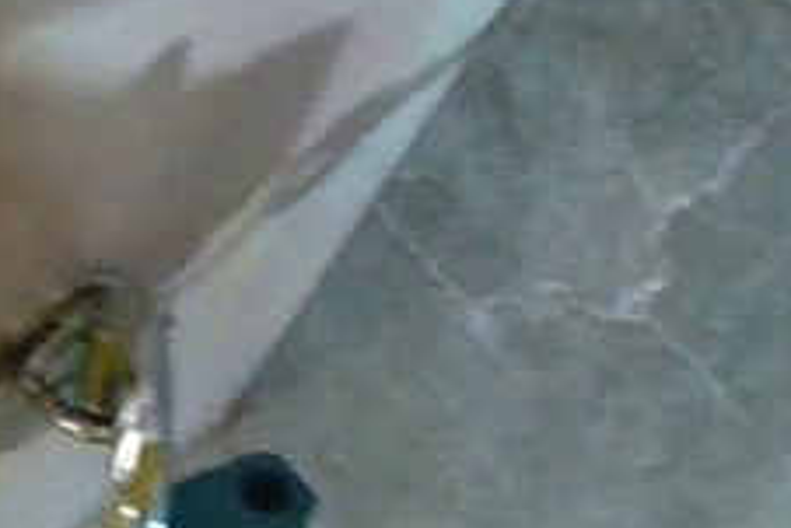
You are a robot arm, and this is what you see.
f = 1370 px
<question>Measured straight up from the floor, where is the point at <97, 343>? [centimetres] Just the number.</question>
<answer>5.5</answer>
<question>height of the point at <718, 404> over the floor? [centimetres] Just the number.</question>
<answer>0.0</answer>
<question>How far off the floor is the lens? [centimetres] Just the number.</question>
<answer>9.8</answer>
